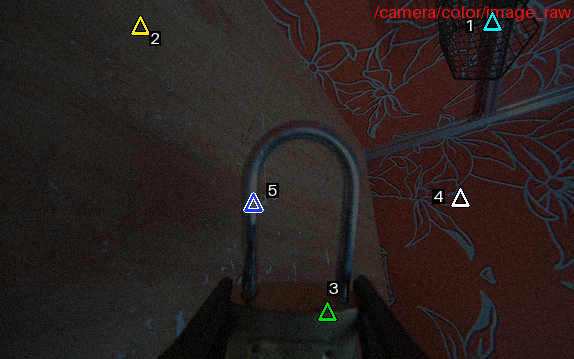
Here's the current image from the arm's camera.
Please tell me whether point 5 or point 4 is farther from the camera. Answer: point 4
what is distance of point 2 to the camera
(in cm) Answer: approximately 18.1 centimeters
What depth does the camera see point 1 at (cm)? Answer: approximately 40.4 centimeters
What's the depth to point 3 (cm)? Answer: approximately 7.5 centimeters
